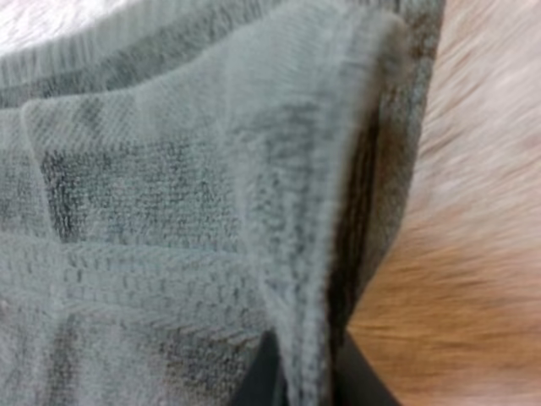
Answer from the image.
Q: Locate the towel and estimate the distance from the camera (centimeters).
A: (x=169, y=211), 15cm
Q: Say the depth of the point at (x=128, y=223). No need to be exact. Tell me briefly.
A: About 16cm.
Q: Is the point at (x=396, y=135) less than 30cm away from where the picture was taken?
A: Yes.
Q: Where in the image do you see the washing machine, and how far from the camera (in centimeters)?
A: I can't answer that: there isn't a washing machine in the photo.
